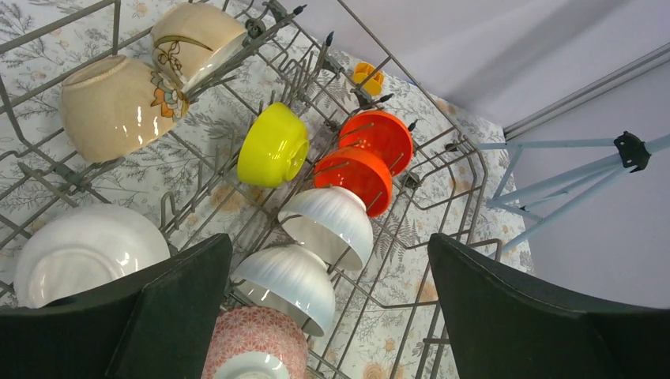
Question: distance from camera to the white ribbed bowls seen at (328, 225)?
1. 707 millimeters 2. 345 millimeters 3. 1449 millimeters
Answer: 2

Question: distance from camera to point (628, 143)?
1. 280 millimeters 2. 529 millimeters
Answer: 2

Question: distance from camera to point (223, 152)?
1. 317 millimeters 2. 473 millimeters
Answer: 2

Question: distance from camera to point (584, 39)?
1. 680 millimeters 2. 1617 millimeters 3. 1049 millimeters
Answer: 1

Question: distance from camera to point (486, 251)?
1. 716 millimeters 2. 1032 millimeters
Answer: 1

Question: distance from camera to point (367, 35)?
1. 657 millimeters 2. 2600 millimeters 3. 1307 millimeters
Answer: 1

